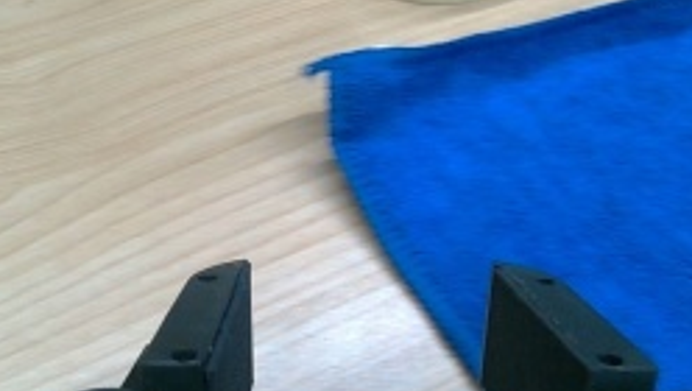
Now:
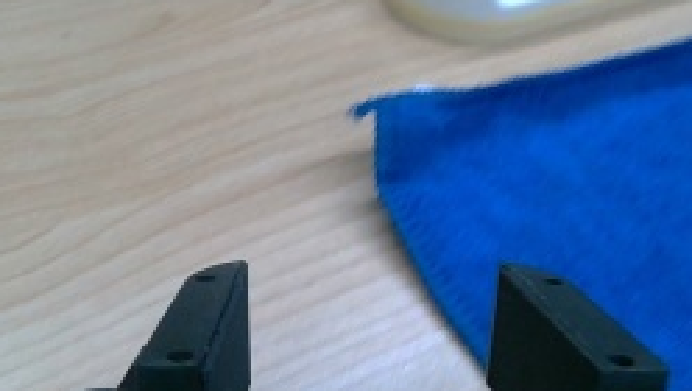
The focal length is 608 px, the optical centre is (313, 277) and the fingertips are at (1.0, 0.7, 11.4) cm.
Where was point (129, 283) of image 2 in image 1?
[89, 246]
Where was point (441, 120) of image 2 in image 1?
[399, 79]
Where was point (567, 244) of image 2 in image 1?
[520, 198]
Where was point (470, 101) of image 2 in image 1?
[428, 59]
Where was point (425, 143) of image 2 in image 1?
[382, 102]
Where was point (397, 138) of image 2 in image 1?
[353, 97]
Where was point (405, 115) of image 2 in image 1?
[361, 74]
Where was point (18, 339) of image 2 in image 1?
out of view
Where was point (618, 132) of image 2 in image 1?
[576, 88]
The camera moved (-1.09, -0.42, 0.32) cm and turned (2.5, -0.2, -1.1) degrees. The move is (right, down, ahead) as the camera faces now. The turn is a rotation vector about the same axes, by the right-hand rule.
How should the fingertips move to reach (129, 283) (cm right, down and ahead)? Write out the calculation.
In image 1: (89, 246)
Lens distortion: small
With the camera's turn undone = (89, 246) rotated by (-2.5, 0.2, 1.1) degrees = (92, 268)
Shift in x = 92 - 129 = -37 px
Pixels from centre = 92 - 313 = -221 px
Depth = (focal length * move right - pixels from centre * move ahead) / shift = (608 * (-1.09) - (-221) * 0.32) / (-37) = (-662.72 - (-70.72)) / (-37) = -592 / (-37) = 16.0 cm
Right of the camera = (x - centre x) * depth / focal length = (129 - 313) * 16.0 / 608 = -4.8 cm
Down from the camera = (y - centre y) * depth / focal length = (283 - 277) * 16.0 / 608 = 0.2 cm
From the fingertips = (right, down, depth) - fingertips = (-4.8, 0.2, 16.0) - (1.0, 0.7, 11.4) = (-5.8, -0.5, 4.6) cm
If I closed now, would that point be between the fingertips? no
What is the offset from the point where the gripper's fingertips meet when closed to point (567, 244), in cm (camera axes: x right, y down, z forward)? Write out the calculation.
In image 1: (520, 198)
Lens distortion: small
With the camera's turn undone = (520, 198) rotated by (-2.5, 0.2, 1.1) degrees = (523, 229)
Shift in x = 523 - 567 = -44 px
Pixels from centre = 523 - 313 = 210 px
Depth = (focal length * move right - pixels from centre * move ahead) / shift = (608 * (-1.09) - 210 * 0.32) / (-44) = (-662.72 - 67.2) / (-44) = -729.92 / (-44) = 16.6 cm
Right of the camera = (x - centre x) * depth / focal length = (567 - 313) * 16.6 / 608 = 6.9 cm
Down from the camera = (y - centre y) * depth / focal length = (244 - 277) * 16.6 / 608 = -0.9 cm
From the fingertips = (right, down, depth) - fingertips = (6.9, -0.9, 16.6) - (1.0, 0.7, 11.4) = (5.9, -1.6, 5.2) cm
If I closed now, would that point be between the fingertips? no
